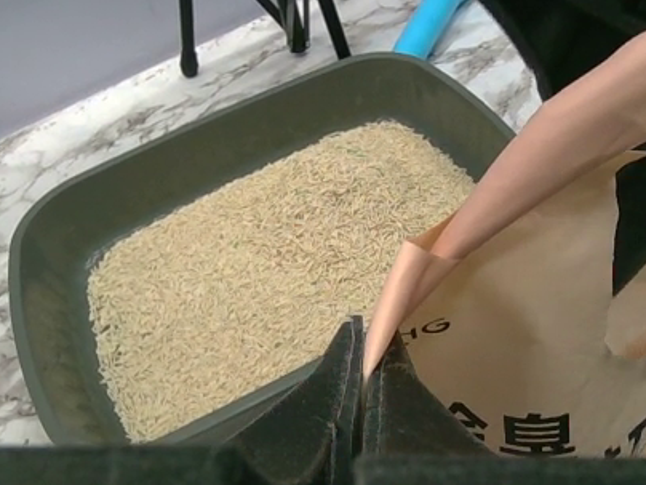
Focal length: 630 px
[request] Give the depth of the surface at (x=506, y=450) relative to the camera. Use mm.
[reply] Maybe 167 millimetres.
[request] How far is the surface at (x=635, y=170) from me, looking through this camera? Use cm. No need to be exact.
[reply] 17 centimetres, roughly.
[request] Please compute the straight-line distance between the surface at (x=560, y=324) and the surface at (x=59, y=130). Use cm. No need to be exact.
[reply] Straight line: 62 centimetres.
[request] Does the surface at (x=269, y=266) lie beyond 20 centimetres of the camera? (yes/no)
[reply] Yes.
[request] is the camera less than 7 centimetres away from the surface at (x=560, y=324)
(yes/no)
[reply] No.
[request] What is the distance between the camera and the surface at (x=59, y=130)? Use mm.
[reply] I'd say 666 millimetres.
